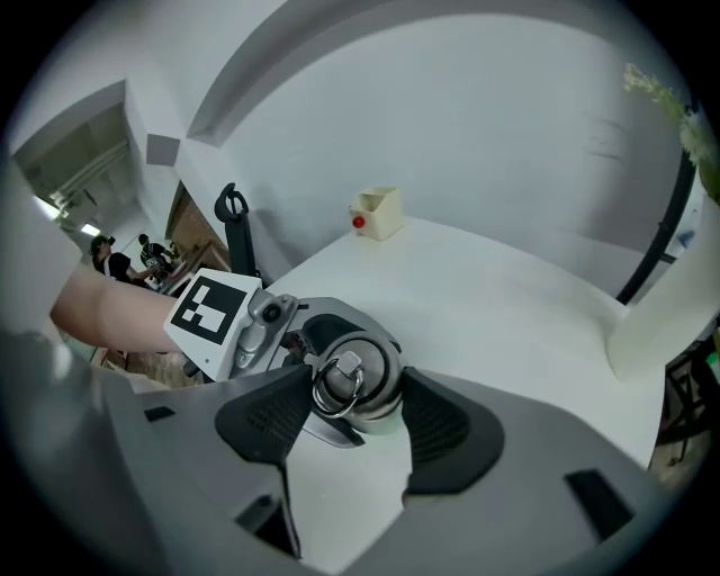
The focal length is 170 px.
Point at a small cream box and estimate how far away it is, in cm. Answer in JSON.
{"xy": [378, 210], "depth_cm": 37.6}
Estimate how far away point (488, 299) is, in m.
0.230
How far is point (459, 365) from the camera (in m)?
0.189
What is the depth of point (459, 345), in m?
0.205
